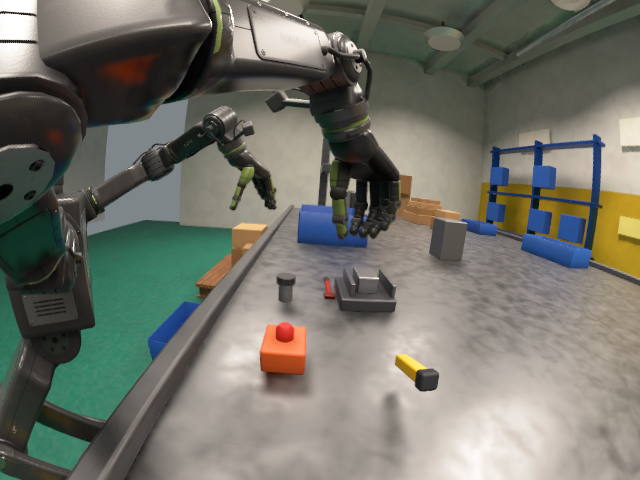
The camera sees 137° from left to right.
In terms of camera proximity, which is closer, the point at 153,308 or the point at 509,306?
the point at 509,306

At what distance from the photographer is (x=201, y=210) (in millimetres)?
6425

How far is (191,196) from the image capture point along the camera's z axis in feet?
20.799

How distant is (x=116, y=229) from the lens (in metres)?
5.263

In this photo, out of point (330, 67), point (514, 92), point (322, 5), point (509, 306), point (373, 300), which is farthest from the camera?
point (514, 92)

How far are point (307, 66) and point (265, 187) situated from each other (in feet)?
1.762

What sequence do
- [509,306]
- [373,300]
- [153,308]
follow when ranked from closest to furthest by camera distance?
1. [373,300]
2. [509,306]
3. [153,308]

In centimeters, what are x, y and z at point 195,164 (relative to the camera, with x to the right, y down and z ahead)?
(-318.2, -193.0, 617.9)

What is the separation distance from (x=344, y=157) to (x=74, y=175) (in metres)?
7.962

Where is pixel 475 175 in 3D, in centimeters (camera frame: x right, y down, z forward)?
(434.9, -180.4, 650.1)

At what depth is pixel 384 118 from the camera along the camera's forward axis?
613.8 centimetres

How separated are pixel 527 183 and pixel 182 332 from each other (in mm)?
6653

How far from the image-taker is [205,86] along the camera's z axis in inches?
4.50

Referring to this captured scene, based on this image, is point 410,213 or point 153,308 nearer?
point 153,308

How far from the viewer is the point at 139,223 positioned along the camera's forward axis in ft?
20.484

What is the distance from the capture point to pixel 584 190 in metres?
3.070

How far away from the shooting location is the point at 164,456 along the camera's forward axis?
0.719 ft

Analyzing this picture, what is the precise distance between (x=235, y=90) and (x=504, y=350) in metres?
0.715

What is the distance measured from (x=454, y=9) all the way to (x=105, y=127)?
30.254 ft

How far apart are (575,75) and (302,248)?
607.6 cm

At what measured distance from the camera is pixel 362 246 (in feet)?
4.980

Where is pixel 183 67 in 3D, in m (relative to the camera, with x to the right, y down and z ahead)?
(-0.060, -0.076, 0.090)

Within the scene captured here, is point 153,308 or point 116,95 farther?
point 153,308
